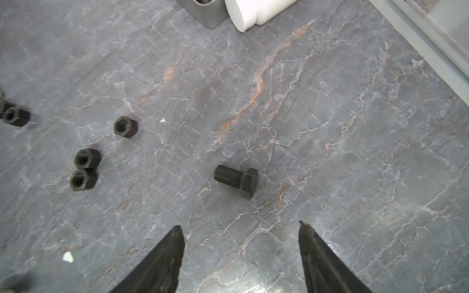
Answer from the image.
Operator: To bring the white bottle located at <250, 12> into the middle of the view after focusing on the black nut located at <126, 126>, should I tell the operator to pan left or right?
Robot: right
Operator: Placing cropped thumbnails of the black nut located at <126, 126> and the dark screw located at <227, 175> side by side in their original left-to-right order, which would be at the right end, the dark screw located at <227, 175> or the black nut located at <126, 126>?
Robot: the dark screw
